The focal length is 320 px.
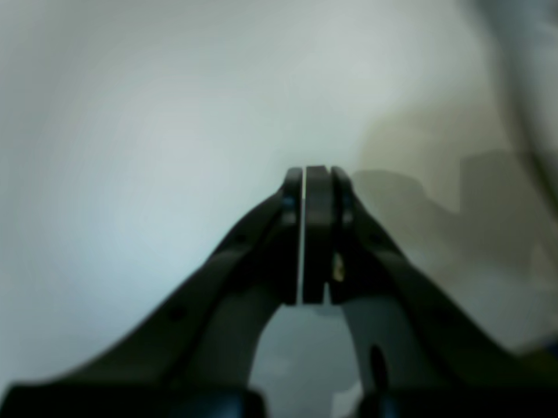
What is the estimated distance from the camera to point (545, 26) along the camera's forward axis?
0.412 ft

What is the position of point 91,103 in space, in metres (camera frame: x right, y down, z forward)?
(-0.091, -0.052, 0.167)

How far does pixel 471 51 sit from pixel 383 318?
0.13 metres

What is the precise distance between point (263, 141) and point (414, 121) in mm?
73

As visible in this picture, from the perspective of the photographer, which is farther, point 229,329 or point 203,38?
point 203,38

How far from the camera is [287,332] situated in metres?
0.17

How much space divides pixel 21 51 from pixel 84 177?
0.07 metres

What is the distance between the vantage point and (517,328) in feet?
0.49

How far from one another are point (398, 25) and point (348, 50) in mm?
24

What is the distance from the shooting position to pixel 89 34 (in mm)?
162

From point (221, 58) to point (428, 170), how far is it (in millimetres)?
112

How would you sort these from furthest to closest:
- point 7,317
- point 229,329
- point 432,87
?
point 7,317 > point 432,87 > point 229,329

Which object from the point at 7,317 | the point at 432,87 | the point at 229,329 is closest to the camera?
the point at 229,329

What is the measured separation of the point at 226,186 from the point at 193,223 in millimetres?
27

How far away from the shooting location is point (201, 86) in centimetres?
15.6

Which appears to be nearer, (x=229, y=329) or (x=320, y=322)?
(x=229, y=329)

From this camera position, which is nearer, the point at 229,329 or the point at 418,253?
the point at 229,329

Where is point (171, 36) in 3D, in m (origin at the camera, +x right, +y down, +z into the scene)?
(-0.049, -0.081, 0.154)

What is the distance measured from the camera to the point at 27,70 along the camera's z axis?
0.559 feet

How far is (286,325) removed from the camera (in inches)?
6.67

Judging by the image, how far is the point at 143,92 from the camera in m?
0.16

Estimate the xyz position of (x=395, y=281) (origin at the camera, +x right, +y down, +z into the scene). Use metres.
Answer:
(0.026, 0.016, 0.068)

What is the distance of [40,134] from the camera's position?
17.5 centimetres
